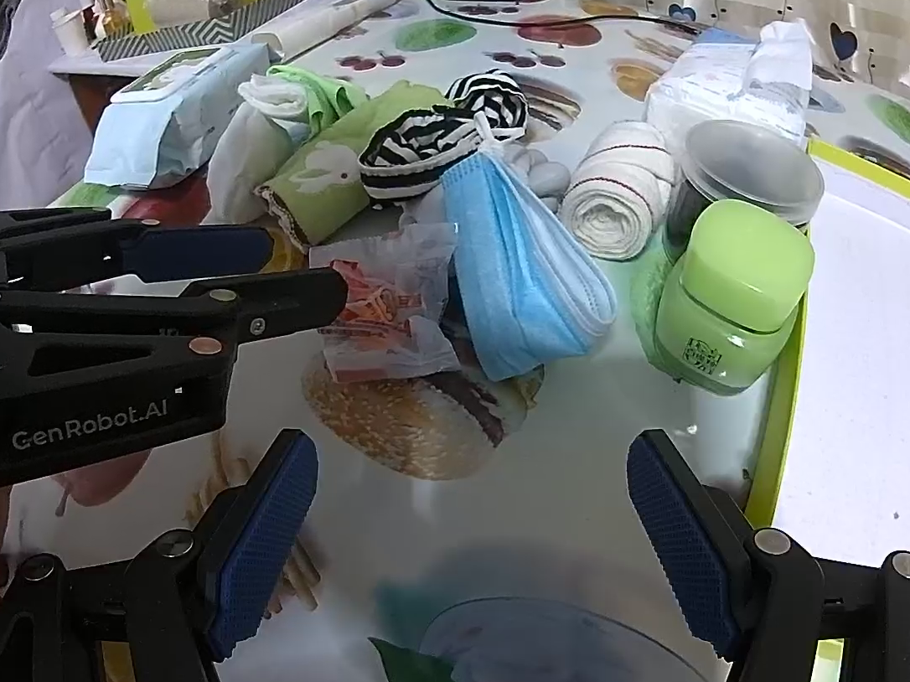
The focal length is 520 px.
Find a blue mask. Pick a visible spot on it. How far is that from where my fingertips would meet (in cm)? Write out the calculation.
Where the fingertips would meet: at (471, 447), depth ~ 12.9 cm
Blue mask: at (538, 300), depth ~ 17.2 cm
Forward = object depth - fingertip depth = 17.2 - 12.9 = 4.3 cm
Right of the fingertips ~ 2.3 cm
Down from the fingertips ~ -3.8 cm
Straight-line distance = sqrt(forward**2 + right**2 + down**2) = sqrt(4.3**2 + 2.3**2 + (-3.8)**2) = 6.2 cm
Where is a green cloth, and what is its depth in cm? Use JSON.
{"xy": [314, 194], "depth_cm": 24.0}
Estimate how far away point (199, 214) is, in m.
0.29
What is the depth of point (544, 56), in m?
0.41
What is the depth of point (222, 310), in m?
0.11
